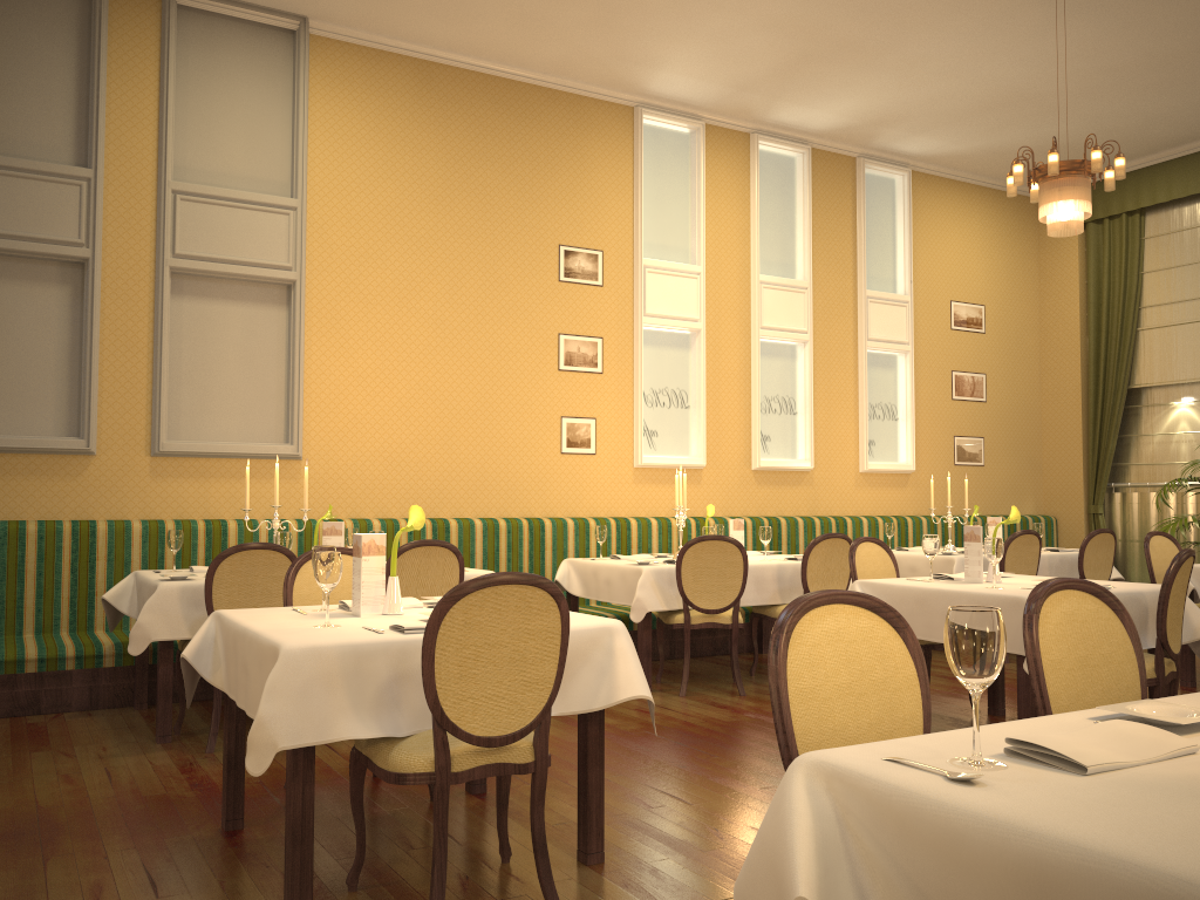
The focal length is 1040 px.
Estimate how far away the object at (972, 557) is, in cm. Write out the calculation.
Endpoints: (973, 525), (973, 583)
Actual span ≈ 28.2 cm
Span in pixels = 583 - 525 = 58 px
Depth = focal length · actual span / span in pixels = 1040 · 28.2 / 58 = 505.7 cm
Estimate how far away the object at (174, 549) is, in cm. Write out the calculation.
Endpoints: (175, 528), (175, 571)
Actual span ≈ 23.7 cm
Span in pixels = 571 - 528 = 43 px
Depth = focal length · actual span / span in pixels = 1040 · 23.7 / 43 = 573.2 cm
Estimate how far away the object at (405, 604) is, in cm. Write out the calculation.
Endpoints: (338, 606), (424, 603)
Actual span ≈ 31.0 cm
Span in pixels = √((424 - 338)² + (606 - 603)²) = 86 px
Depth = focal length · actual span / span in pixels = 1040 · 31.0 / 86 = 374.9 cm
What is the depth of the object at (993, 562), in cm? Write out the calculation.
Endpoints: (993, 537), (993, 586)
Actual span ≈ 22.4 cm
Span in pixels = 586 - 537 = 49 px
Depth = focal length · actual span / span in pixels = 1040 · 22.4 / 49 = 475.4 cm
